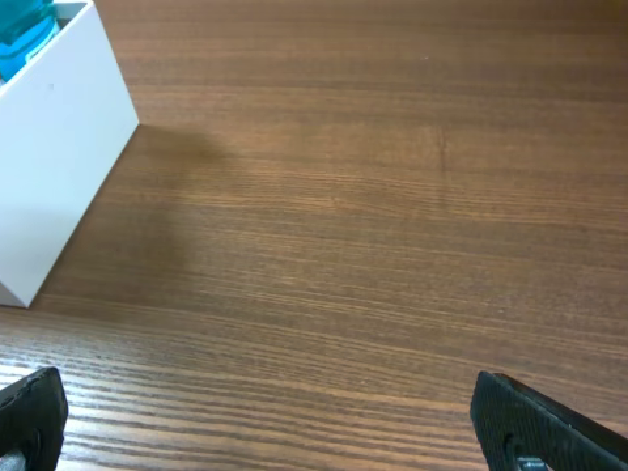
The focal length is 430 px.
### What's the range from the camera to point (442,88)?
Around 0.382m

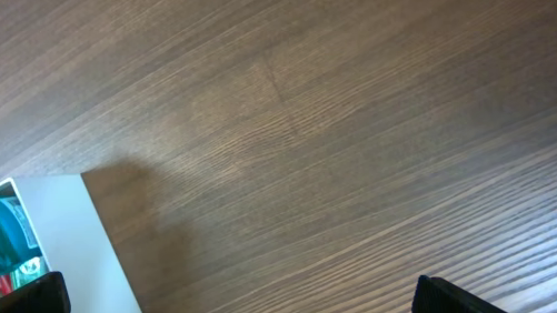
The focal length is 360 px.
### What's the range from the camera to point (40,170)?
Around 0.415m

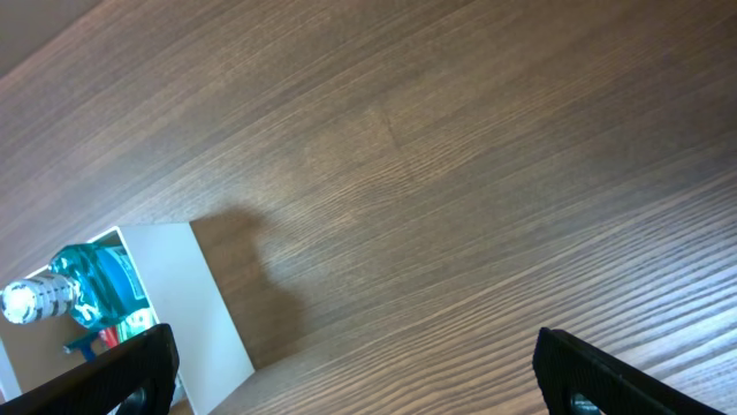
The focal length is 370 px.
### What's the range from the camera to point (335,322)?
Around 0.397m

